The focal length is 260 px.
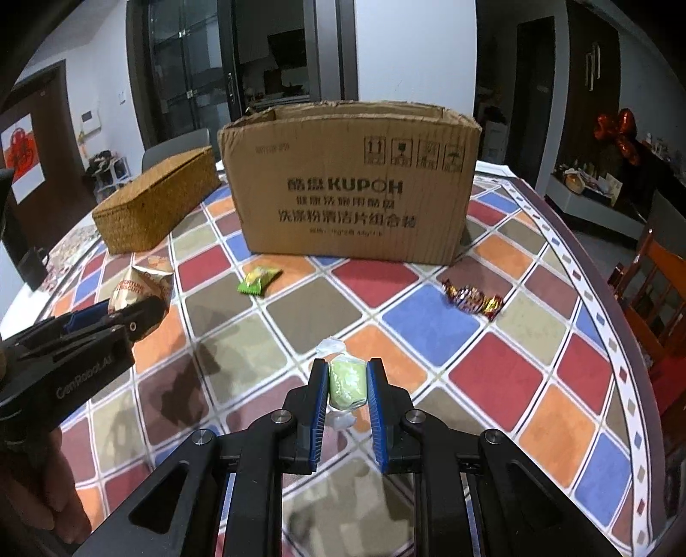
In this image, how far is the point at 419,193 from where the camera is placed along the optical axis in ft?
0.681

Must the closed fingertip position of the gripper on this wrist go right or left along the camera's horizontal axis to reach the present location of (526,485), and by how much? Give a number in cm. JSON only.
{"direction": "right", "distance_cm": 4.4}

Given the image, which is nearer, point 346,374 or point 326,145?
point 346,374

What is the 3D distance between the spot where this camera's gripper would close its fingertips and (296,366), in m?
0.078

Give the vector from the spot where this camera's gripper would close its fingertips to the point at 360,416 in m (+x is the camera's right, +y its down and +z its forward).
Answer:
(0.008, 0.045, 0.035)

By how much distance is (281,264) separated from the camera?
280mm

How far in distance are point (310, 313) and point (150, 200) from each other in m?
0.326

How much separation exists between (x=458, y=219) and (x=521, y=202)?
30.0cm

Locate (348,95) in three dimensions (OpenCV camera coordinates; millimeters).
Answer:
(6, -997, 1045)

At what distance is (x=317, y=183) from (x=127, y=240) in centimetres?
35.2

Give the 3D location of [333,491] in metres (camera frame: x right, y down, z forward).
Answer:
(-0.008, 0.119, 0.129)

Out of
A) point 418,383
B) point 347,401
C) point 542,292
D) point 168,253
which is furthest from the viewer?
point 168,253

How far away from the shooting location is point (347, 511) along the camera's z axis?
0.119m

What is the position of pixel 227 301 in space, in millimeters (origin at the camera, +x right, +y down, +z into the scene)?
(-119, 6, 244)

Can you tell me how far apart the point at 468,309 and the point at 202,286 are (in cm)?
27.2

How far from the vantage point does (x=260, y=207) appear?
0.242 meters

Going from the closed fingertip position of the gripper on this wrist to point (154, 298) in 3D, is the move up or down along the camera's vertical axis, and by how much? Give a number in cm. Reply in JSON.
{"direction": "up", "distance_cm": 3.4}

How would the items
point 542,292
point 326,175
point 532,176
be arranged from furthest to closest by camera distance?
point 532,176 > point 542,292 > point 326,175

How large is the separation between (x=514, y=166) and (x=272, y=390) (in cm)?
347.0

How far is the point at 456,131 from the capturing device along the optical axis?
16.0 centimetres

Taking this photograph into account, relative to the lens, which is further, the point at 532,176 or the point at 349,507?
the point at 532,176

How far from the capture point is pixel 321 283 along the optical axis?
0.256 m

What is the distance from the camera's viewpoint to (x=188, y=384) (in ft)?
0.592

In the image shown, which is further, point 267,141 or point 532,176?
point 532,176

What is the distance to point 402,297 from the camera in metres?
0.238

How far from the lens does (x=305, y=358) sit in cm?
19.8

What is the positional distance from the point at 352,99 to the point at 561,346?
1.361 metres
